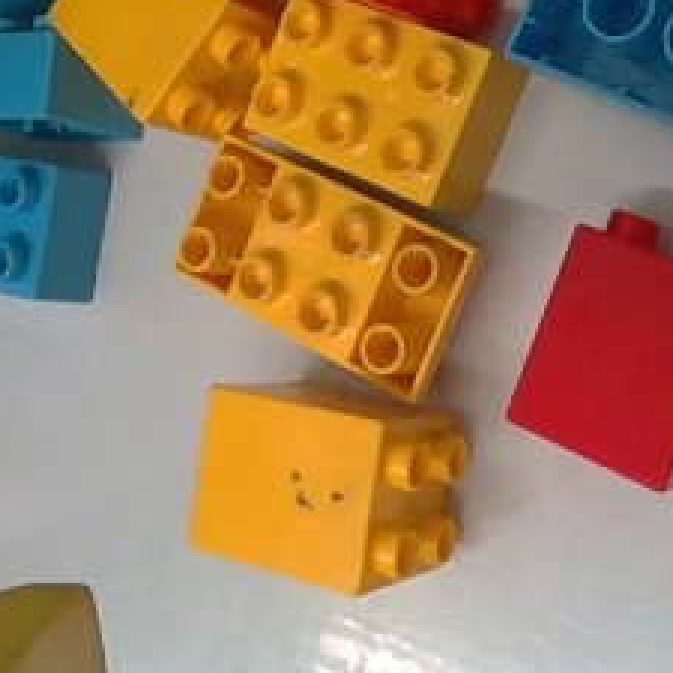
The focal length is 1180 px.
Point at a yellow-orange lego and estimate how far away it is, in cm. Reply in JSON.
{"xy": [330, 480], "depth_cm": 21.0}
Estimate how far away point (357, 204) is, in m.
0.227
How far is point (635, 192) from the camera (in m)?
0.222
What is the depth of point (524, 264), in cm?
23.1
